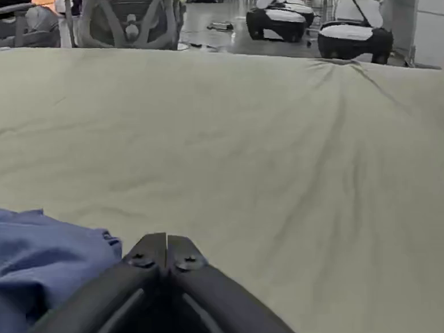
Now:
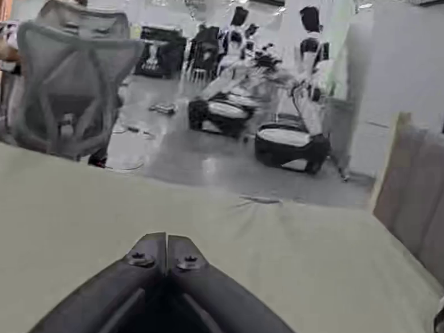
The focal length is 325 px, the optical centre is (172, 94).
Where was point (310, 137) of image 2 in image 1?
[373, 30]
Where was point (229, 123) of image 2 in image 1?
[290, 28]
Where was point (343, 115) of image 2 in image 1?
[402, 8]
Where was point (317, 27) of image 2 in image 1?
out of view
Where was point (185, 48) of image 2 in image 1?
out of view
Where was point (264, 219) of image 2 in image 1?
[342, 73]
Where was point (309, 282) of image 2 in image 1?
[399, 113]
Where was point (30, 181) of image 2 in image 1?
[108, 66]
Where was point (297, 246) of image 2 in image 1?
[380, 90]
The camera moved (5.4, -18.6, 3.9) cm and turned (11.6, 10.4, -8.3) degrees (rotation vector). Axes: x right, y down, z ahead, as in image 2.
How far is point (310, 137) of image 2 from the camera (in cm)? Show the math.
Same point in image 1: (373, 30)
Lens distortion: too large to triangulate
Depth ≈ 282.8 cm
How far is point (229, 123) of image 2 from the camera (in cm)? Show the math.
Same point in image 1: (290, 28)
Lens distortion: too large to triangulate
Depth ≈ 374.2 cm
